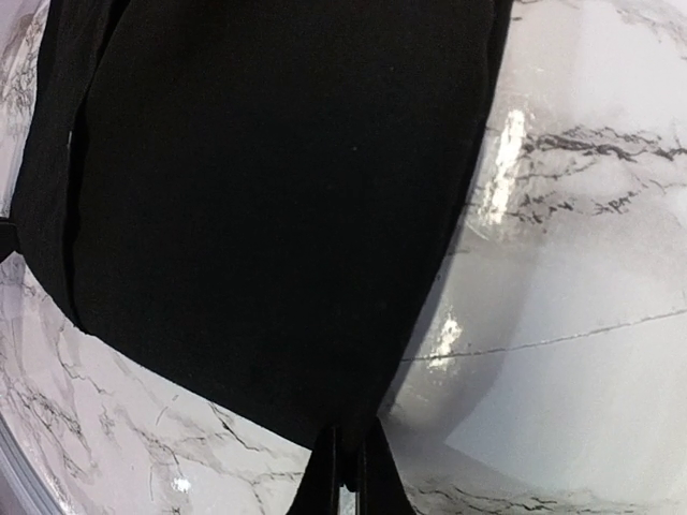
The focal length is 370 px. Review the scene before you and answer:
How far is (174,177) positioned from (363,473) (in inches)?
4.30

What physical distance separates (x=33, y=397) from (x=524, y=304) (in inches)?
11.92

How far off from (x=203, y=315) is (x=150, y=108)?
83 millimetres

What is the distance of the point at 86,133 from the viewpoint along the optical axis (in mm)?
148

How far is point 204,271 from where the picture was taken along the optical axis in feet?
0.377

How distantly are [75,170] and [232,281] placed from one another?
0.384 ft

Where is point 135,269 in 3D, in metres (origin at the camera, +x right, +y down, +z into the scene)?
(-0.077, 0.006, 0.128)

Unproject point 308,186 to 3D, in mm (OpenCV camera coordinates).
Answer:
(-7, -19, 101)

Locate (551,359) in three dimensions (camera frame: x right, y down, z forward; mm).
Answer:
(53, 26, 78)

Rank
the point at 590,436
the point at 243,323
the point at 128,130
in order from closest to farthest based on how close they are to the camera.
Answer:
the point at 590,436 < the point at 243,323 < the point at 128,130

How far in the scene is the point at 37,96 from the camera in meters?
0.195

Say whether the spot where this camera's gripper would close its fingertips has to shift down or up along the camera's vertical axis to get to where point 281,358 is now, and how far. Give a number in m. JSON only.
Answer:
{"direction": "up", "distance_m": 0.022}

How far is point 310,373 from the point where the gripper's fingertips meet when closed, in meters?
0.021

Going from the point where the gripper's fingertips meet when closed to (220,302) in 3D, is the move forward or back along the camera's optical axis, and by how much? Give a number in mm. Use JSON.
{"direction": "forward", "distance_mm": 19}

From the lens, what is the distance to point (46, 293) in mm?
177

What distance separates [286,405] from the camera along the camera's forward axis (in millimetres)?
104

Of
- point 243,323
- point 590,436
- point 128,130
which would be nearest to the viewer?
point 590,436

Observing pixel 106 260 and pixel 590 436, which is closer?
pixel 590 436

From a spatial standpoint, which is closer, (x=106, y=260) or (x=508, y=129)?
(x=508, y=129)

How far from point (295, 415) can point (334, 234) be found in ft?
0.179

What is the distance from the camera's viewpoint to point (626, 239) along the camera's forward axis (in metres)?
0.071

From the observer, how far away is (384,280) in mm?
95

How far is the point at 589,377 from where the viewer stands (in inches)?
2.89

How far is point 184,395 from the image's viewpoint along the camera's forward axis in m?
0.125

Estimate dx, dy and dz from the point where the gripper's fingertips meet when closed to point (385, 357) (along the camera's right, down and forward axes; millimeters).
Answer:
(12, -25, 1)

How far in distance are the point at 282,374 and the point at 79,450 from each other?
172 mm
